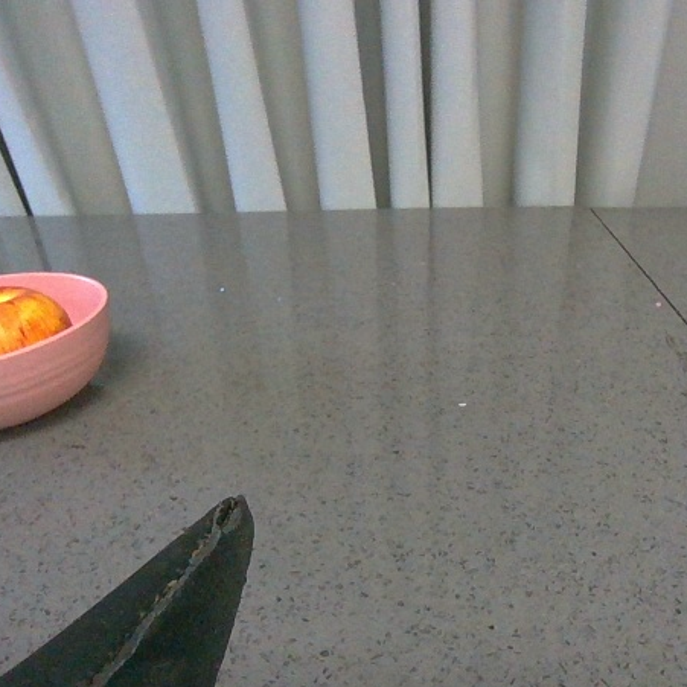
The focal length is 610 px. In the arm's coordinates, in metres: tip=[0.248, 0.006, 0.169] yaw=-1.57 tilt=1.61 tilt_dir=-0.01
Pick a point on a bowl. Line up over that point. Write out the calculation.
Bowl: pixel (19, 383)
Where the gripper would land: below the picture
Gap right in the picture ≈ -0.211 m
Gap up in the picture ≈ 0.179 m
Picture right, in the arm's axes = (cos(yaw), sin(yaw)) = (cos(-1.57), sin(-1.57)) = (0.001, -1.000)
Picture up, in the arm's axes = (-sin(yaw), cos(yaw)) = (1.000, 0.001)
Move = gap right × picture right + gap up × picture up = -0.211 × (0.001, -1.000) + 0.179 × (1.000, 0.001) = (0.179, 0.211) m
New position = tip + move = (0.248, 0.006) + (0.179, 0.211) = (0.427, 0.217) m
Length of the move = √(0.179² + 0.211²) = 0.277 m
Already lined up (within 0.02 m)? 0.277 ≥ 0.02, so no
